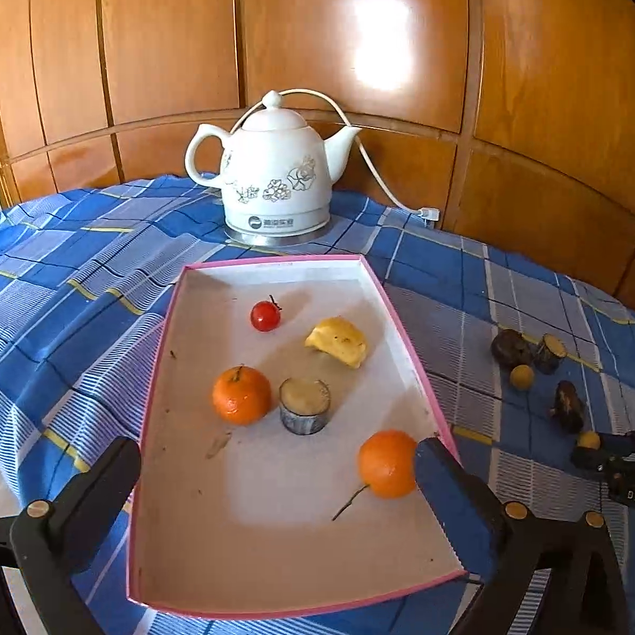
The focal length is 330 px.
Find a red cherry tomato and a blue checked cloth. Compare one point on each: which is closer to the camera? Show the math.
Red cherry tomato: at (265, 316), depth ≈ 27.1 cm
Blue checked cloth: at (46, 318), depth ≈ 30.0 cm
Depths: 27.1 < 30.0
Closer: red cherry tomato
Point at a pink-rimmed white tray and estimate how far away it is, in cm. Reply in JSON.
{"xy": [232, 532], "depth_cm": 16.5}
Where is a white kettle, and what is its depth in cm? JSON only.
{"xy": [277, 176], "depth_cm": 34.2}
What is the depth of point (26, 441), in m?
0.194
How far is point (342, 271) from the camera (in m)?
0.329
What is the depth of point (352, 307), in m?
0.304
